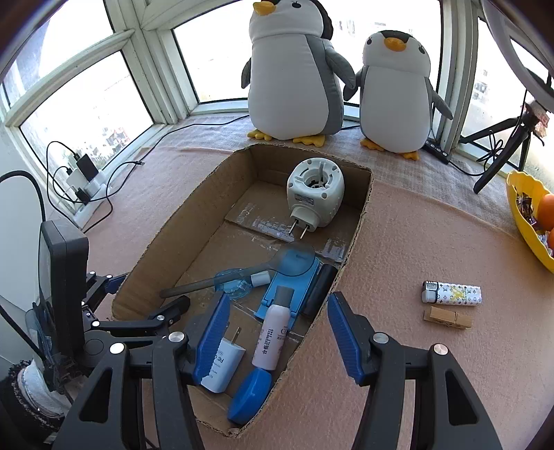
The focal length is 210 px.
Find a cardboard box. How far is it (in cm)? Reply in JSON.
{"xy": [235, 221], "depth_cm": 25.4}
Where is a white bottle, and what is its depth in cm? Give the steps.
Location: (276, 322)
Edge pixels: (262, 324), (287, 331)
Apparent size = sqrt((287 - 262)**2 + (331 - 324)**2) = 26 px
Actual size ~ 2.0 cm
Distance from the camera = focal length * actual size / apparent size = 210 * 2.0 / 26 = 16.2 cm
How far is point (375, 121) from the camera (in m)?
0.267
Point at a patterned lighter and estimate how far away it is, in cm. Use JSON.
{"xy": [435, 293], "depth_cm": 16.3}
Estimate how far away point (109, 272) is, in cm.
25.7
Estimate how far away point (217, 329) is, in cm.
9.2
